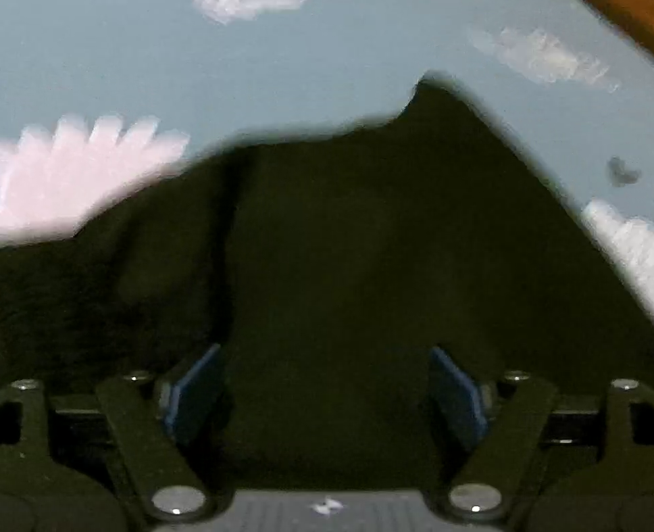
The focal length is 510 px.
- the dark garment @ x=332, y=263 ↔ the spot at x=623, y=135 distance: 15.7in
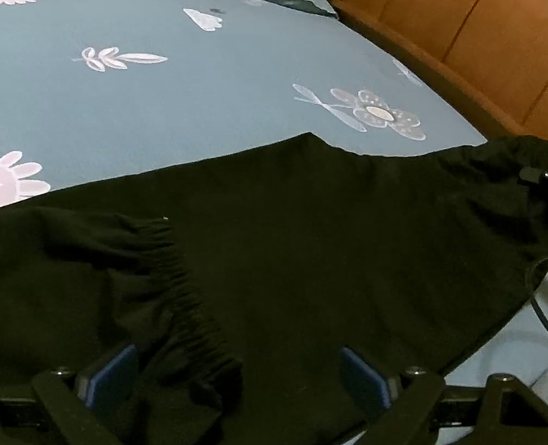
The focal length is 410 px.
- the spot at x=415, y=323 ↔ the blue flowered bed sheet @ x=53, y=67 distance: 18.0in
